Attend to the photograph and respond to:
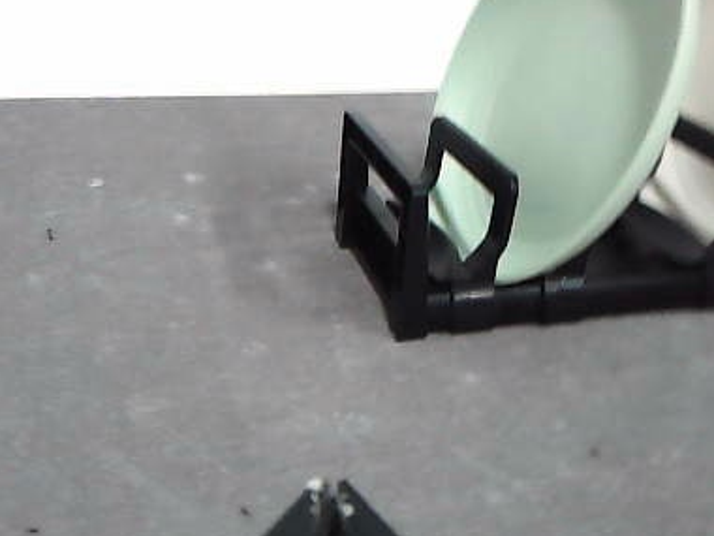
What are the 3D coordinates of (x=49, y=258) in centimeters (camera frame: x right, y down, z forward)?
(-16.9, -0.5, 46.8)

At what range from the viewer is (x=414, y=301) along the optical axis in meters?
0.415

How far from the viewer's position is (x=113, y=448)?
0.329 m

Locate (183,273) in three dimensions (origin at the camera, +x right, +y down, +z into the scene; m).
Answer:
(-0.095, 0.003, 0.463)

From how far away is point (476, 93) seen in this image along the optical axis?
1.711ft

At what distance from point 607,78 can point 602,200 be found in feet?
0.263

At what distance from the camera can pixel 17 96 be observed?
721 millimetres

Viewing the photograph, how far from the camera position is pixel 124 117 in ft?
2.271

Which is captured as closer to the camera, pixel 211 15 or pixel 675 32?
pixel 675 32

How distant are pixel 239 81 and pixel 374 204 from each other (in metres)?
0.358

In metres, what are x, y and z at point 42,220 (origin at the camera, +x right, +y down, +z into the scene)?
(-0.188, -0.028, 0.510)

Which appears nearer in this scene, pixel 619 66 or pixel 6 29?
pixel 619 66

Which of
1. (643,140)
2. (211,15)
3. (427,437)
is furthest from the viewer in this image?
(211,15)

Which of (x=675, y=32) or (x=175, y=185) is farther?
(x=175, y=185)

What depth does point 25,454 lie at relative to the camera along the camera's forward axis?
0.321 metres

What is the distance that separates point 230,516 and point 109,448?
0.061 metres

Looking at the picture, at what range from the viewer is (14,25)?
0.698 metres

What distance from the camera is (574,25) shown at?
18.60 inches

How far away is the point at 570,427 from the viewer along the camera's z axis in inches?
14.29

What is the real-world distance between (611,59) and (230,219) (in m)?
0.236

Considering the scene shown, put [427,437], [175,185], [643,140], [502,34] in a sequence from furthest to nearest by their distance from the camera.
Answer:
[175,185] → [502,34] → [643,140] → [427,437]

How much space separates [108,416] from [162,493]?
5.4cm

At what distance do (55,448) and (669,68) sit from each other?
29.8 centimetres
